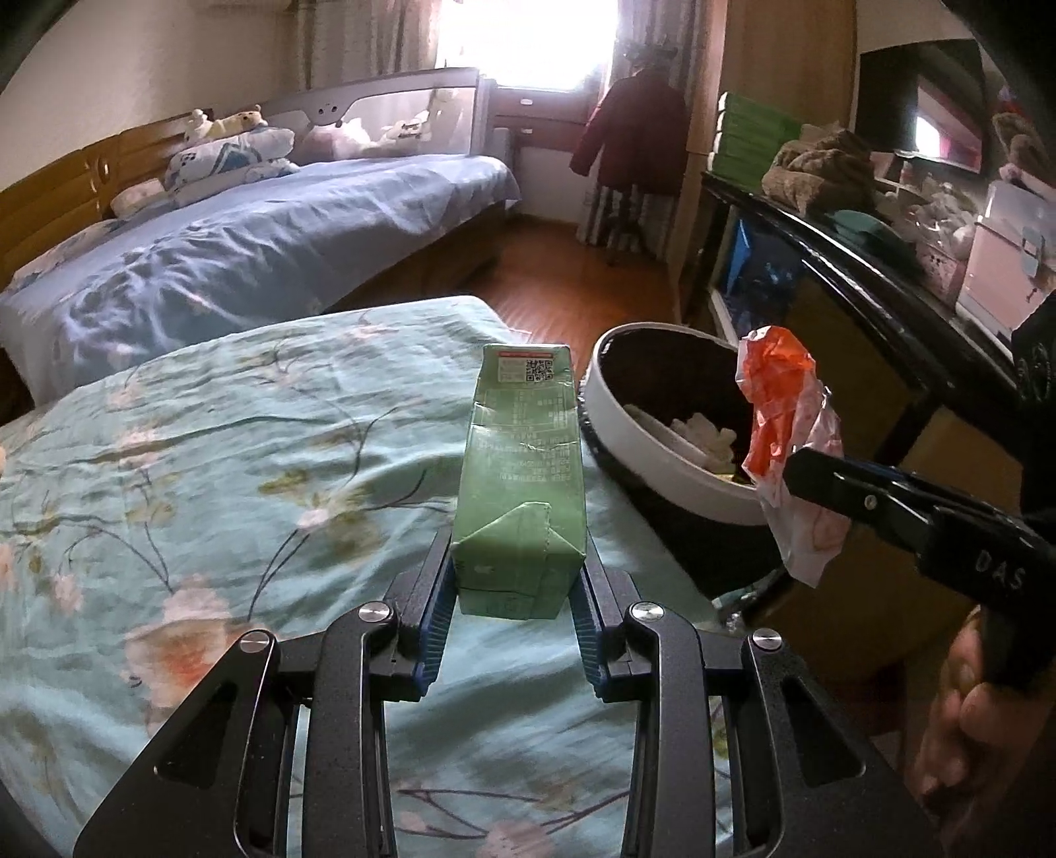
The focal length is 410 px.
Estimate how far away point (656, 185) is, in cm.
172.9
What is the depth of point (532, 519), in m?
0.094
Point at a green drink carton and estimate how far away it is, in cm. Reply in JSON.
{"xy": [519, 540], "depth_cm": 9.1}
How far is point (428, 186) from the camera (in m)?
1.012
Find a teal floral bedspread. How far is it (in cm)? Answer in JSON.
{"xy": [206, 493], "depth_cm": 20.7}
